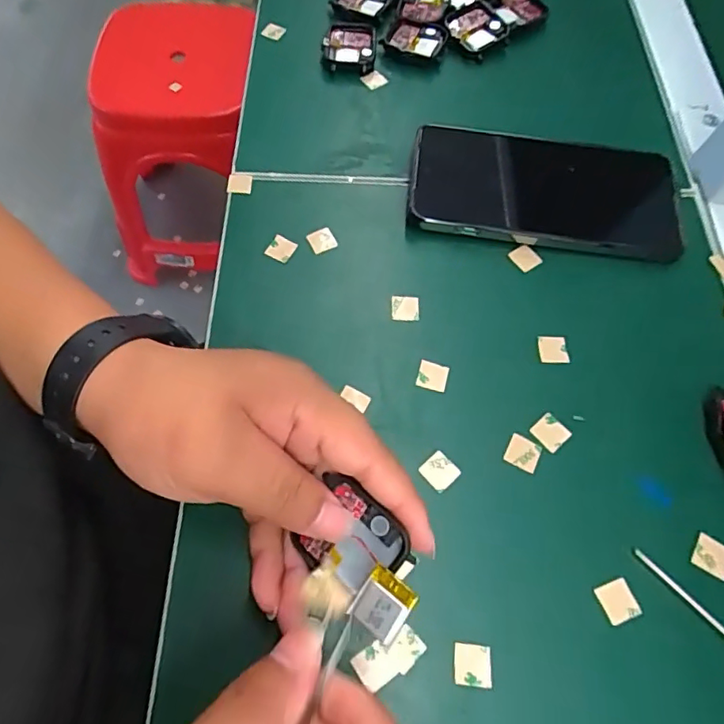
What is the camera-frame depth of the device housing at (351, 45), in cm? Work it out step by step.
Edge pixels: (321, 48), (375, 48)
Physical size across the view ≈ 4.0 cm
Size in the image = 375 - 321 = 54 px
Focal length ≈ 540 px
Distance = focal length * physical size / size in the image = 540 * 4.0 / 54 = 40.0 cm
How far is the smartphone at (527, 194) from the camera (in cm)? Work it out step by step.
Edge pixels: (410, 175), (677, 211)
Physical size across the view ≈ 16.7 cm
Size in the image = sqrt((677 - 410)^2 + (211 - 175)^2) = 269 px
Distance = focal length * physical size / size in the image = 540 * 16.7 / 269 = 33.5 cm
